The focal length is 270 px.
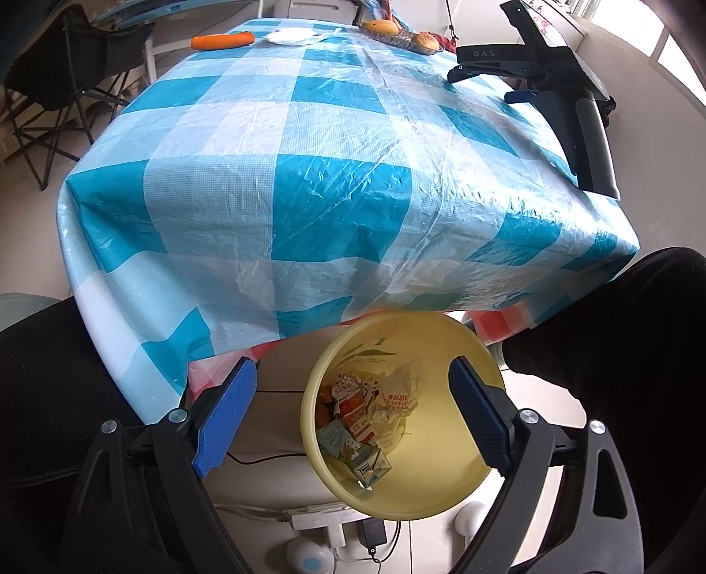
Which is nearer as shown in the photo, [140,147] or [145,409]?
[140,147]

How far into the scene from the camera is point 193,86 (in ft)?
0.387

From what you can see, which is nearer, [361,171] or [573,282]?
[361,171]

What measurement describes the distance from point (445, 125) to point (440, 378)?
319 mm

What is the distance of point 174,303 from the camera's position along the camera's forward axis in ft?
0.456

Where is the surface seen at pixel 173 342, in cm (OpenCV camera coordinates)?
(-11.4, 3.6, 14.6)

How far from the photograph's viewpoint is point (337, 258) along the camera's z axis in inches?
5.08

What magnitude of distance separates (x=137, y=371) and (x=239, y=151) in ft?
0.469

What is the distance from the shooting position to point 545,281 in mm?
196

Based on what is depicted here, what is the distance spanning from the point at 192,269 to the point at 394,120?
134 millimetres

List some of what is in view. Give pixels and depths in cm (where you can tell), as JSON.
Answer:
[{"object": "collected trash", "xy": [362, 420], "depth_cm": 35.7}, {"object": "white power strip", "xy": [318, 521]}, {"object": "yellow bin", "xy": [446, 481], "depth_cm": 23.0}]

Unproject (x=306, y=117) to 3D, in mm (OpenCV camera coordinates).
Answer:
(-22, -82, 112)

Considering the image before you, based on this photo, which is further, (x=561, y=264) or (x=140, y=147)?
(x=561, y=264)

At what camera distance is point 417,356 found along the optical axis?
1.176 ft

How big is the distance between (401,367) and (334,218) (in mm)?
297

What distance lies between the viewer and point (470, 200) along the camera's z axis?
111 millimetres

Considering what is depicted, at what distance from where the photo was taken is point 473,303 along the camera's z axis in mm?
230

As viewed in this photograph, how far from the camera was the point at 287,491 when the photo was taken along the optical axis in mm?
342
